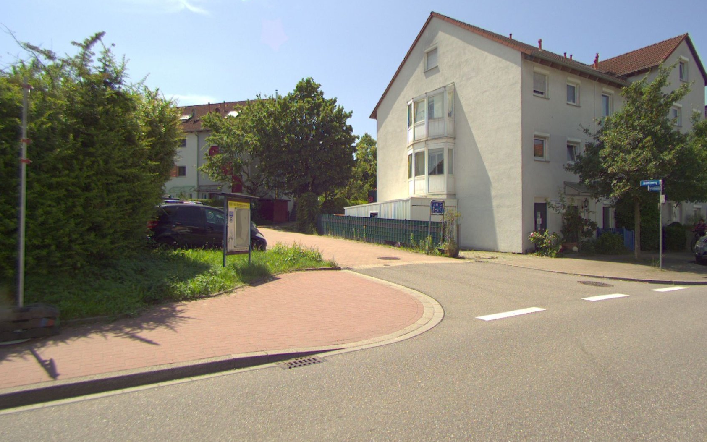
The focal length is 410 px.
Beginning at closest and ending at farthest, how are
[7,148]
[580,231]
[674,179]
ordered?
[7,148], [674,179], [580,231]

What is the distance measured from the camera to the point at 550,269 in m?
12.4

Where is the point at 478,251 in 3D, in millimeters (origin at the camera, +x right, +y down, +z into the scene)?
(5092, 1194, 17067)

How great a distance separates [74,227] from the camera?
6.32m

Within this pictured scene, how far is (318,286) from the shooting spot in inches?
333

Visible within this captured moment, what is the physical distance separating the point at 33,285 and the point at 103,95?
3086 mm

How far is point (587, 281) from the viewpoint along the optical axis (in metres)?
10.3

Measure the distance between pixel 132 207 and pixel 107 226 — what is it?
27.2 inches

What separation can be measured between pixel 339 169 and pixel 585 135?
15.8 m

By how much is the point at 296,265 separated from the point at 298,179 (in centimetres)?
1800

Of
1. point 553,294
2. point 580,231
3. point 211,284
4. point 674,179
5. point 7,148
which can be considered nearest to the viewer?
point 7,148

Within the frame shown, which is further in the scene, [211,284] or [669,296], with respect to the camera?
[669,296]

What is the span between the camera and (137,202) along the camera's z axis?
807 centimetres

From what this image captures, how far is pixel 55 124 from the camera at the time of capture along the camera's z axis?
6.03 m

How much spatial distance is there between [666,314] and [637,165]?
31.3 ft

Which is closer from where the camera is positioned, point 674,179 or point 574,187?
point 674,179

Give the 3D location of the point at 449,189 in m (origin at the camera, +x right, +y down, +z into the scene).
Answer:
(4.81, -1.54, 21.01)

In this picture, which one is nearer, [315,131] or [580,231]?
[580,231]

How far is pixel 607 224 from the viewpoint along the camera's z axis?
71.8ft

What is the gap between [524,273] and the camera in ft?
37.2

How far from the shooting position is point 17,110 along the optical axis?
4.76 m

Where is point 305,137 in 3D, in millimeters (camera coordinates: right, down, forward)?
(-3358, -5542, 28314)

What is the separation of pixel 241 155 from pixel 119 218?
2507 centimetres
